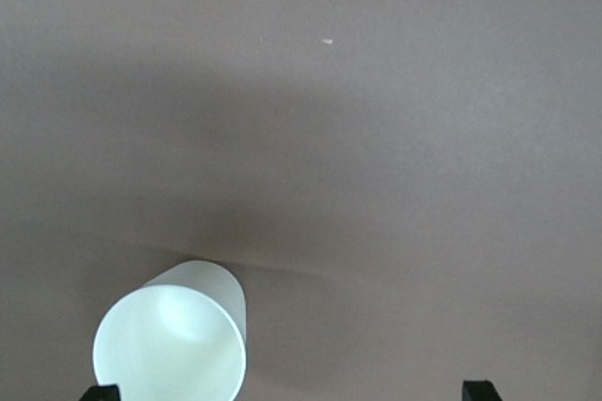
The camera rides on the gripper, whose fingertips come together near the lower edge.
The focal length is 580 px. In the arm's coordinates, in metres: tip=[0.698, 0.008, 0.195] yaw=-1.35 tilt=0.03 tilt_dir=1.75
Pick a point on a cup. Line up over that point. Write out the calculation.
Cup: at (172, 342)
Where the gripper would land: (317, 242)
Error right in the picture: about -0.090 m
Error up in the picture: about -0.061 m
Picture right, in the arm's axes = (cos(yaw), sin(yaw)) = (cos(-1.35), sin(-1.35)) = (0.219, -0.976)
Picture up, in the arm's axes = (-sin(yaw), cos(yaw)) = (0.976, 0.219)
Move = error right * picture right + error up * picture up = -0.090 * (0.219, -0.976) + (-0.061) * (0.976, 0.219) = (-0.079, 0.074) m
Target = tip + move = (0.698, 0.008) + (-0.079, 0.074) = (0.619, 0.082) m
Distance to move = sqrt((-0.079)^2 + 0.074^2) = 0.108 m
Lined up already (within 0.02 m)? 0.108 >= 0.02, so no
